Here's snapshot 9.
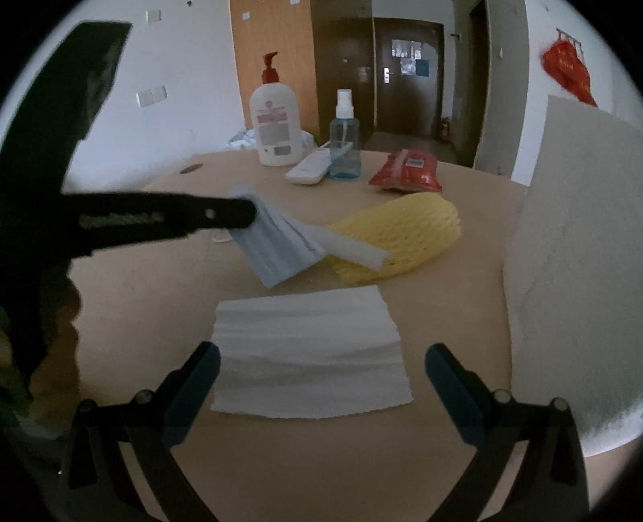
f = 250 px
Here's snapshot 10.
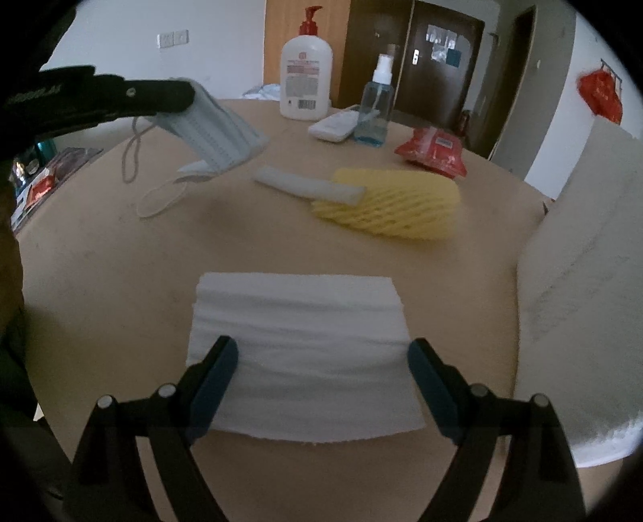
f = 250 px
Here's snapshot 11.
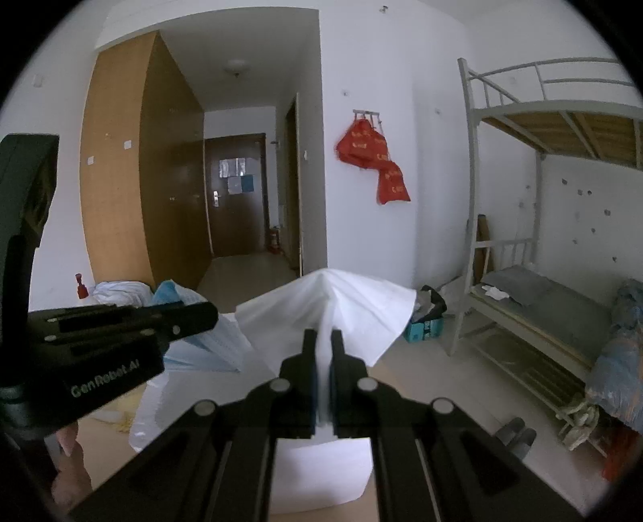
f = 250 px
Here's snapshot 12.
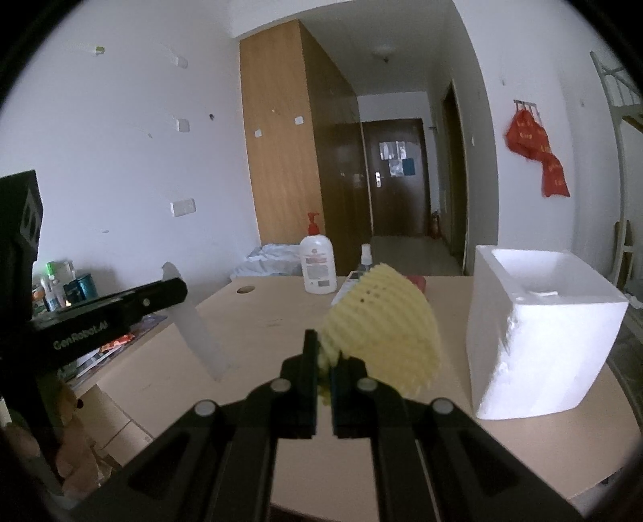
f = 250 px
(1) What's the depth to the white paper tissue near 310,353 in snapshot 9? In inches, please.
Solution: About 5.7 inches
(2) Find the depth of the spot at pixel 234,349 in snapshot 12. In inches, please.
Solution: About 16.7 inches
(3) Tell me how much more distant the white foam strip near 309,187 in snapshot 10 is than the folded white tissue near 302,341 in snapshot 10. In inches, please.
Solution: About 2.8 inches
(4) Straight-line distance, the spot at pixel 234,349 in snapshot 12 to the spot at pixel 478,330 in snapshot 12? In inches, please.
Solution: About 15.9 inches
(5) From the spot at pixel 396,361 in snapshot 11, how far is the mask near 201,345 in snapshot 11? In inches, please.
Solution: About 57.8 inches
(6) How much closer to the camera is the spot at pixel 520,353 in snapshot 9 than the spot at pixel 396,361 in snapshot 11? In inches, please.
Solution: 51.3 inches
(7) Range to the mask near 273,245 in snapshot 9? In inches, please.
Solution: About 6.4 inches
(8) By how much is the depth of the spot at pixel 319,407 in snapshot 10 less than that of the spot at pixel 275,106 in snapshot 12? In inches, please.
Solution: 57.8 inches
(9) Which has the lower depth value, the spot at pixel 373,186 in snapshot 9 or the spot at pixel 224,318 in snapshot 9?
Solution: The spot at pixel 224,318 in snapshot 9
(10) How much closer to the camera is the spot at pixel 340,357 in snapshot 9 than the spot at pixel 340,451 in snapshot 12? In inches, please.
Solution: 2.8 inches
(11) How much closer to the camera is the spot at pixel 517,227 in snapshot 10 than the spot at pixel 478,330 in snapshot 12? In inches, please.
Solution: 1.9 inches
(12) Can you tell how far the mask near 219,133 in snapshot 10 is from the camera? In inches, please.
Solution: About 4.5 inches
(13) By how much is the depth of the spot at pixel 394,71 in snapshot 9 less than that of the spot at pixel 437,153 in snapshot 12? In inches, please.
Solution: 24.4 inches
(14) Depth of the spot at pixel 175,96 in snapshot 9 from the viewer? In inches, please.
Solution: About 35.2 inches
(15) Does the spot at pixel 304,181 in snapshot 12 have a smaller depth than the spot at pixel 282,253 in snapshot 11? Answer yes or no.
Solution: Yes
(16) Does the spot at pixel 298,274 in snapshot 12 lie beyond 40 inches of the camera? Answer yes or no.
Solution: Yes
